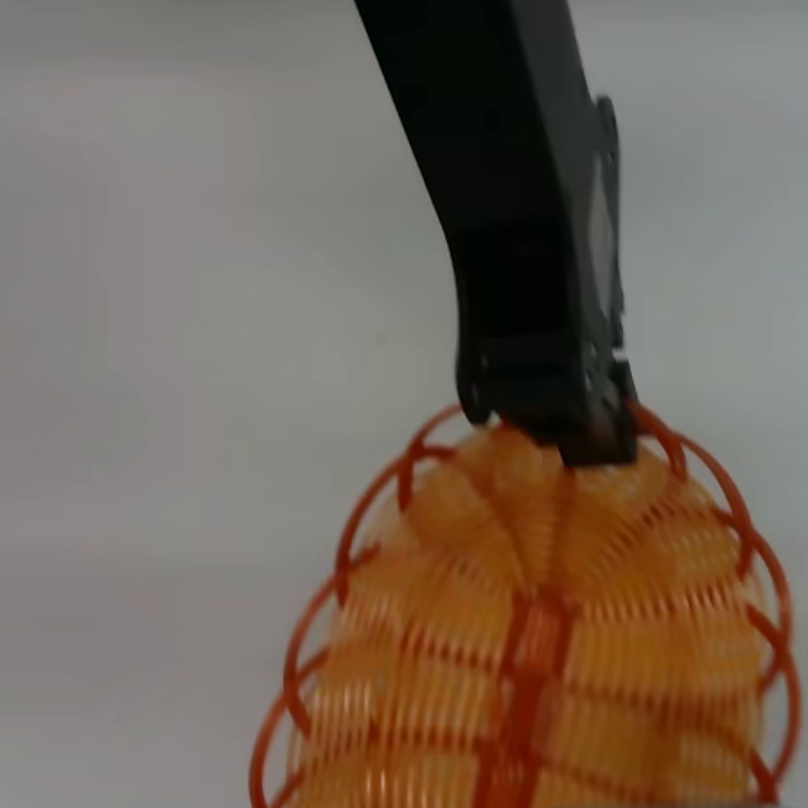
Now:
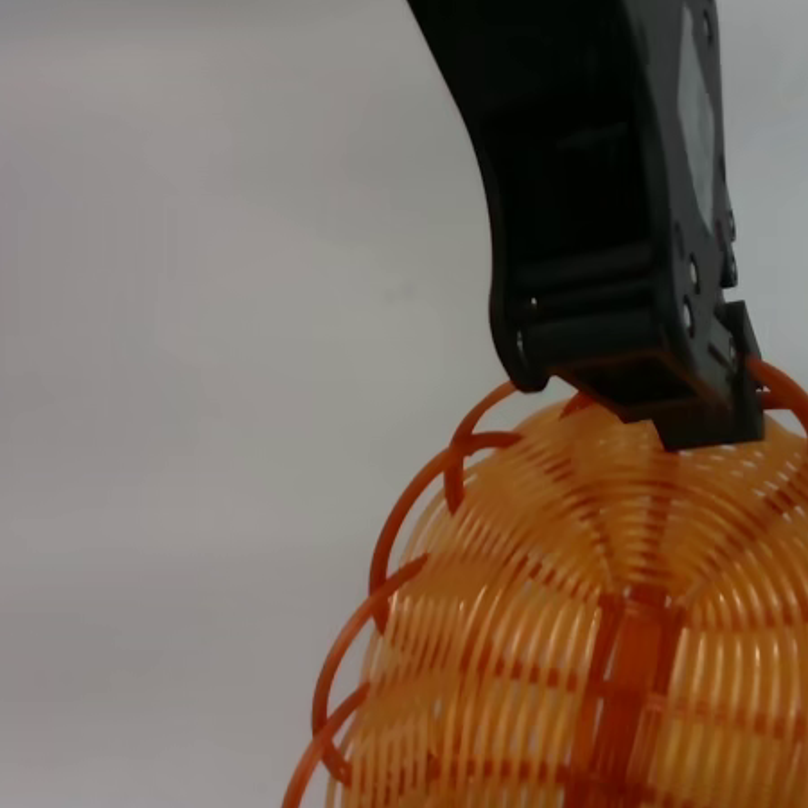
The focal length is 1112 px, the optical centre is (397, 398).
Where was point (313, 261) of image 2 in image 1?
[285, 288]
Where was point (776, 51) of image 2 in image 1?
[701, 137]
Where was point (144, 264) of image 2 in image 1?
[133, 279]
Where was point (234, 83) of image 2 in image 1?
[224, 123]
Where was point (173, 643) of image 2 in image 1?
[140, 618]
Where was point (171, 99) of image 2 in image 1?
[166, 132]
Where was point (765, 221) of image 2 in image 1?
[681, 285]
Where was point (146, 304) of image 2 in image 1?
[132, 315]
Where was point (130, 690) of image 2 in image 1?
[99, 657]
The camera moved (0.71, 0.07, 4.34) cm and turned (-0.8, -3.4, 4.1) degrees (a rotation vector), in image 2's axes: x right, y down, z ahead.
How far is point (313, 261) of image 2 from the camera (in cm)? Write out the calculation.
Same point in image 1: (285, 288)
Lens distortion: small
Without the rotation = (285, 288) rotated by (0.8, 3.4, -4.1) degrees = (343, 279)
Disparity in x = 343 - 313 = 30 px
Pixels from centre = 343 - 397 = -54 px
Depth = (focal length * move right - pixels from centre * move ahead) / disparity = (1112 * 0.71 - (-54) * 4.34) / 30 = (789.52 - (-234.36)) / 30 = 1023.88 / 30 = 34.1 cm
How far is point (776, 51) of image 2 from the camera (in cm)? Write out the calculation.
Same point in image 1: (701, 137)
Lens distortion: small
Without the rotation = (701, 137) rotated by (0.8, 3.4, -4.1) degrees = (754, 92)
Disparity in y = 92 - 51 = 41 px
Pixels from centre = 92 - 398 = -306 px
Depth = (focal length * move down - pixels from centre * move ahead) / disparity = (1112 * 0.07 - (-306) * 4.34) / 41 = (77.84 - (-1328.04)) / 41 = 1405.88 / 41 = 34.3 cm
